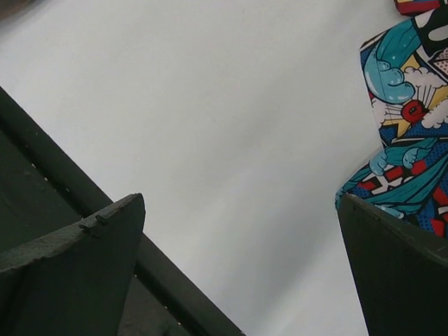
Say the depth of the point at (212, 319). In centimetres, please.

38.6 centimetres

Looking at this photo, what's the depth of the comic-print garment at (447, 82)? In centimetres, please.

35.9 centimetres

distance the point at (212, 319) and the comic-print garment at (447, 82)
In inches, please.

14.8 inches

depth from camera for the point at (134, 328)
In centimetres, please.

39.7 centimetres

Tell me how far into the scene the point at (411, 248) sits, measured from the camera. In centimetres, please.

8.4 centimetres

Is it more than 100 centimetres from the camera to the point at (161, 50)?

no

